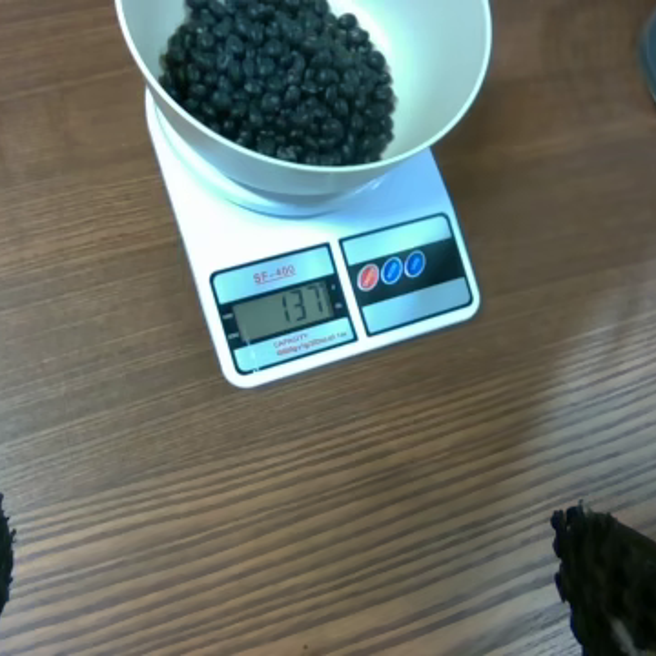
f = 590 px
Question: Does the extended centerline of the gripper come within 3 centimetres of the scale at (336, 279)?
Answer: no

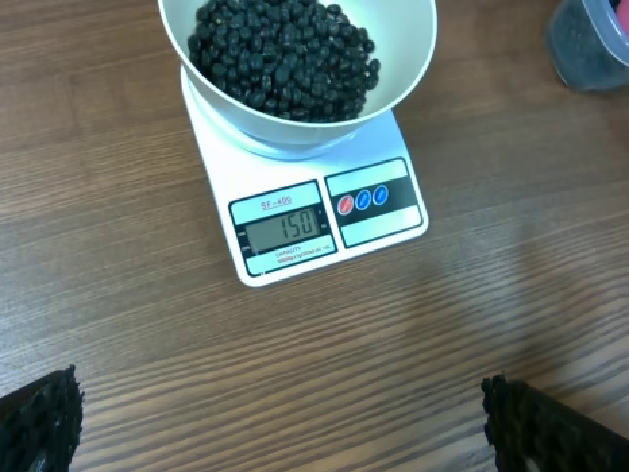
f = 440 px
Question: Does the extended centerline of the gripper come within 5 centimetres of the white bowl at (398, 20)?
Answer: no

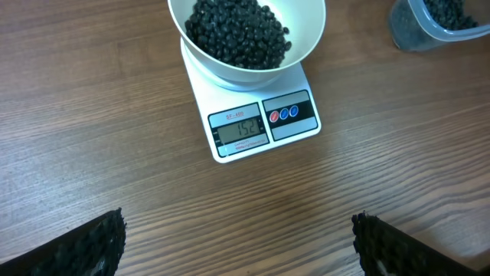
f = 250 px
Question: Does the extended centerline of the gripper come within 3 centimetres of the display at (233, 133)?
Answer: no

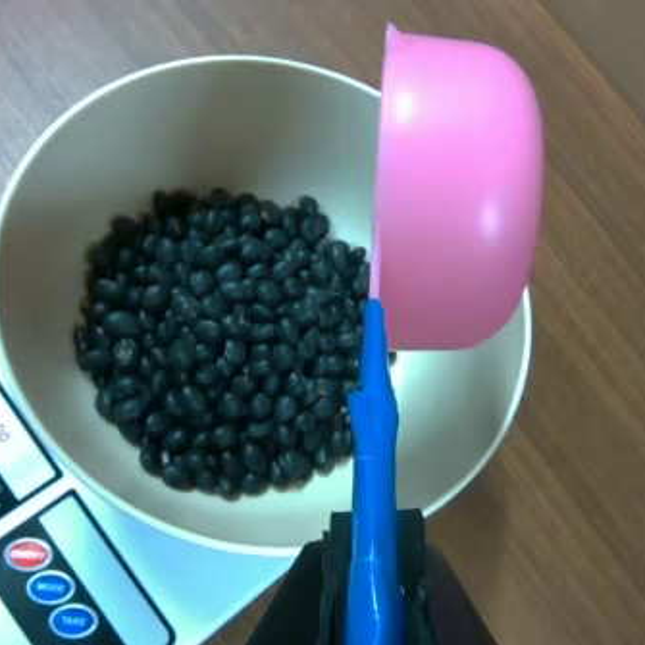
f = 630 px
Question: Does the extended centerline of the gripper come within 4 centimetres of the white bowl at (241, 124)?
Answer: no

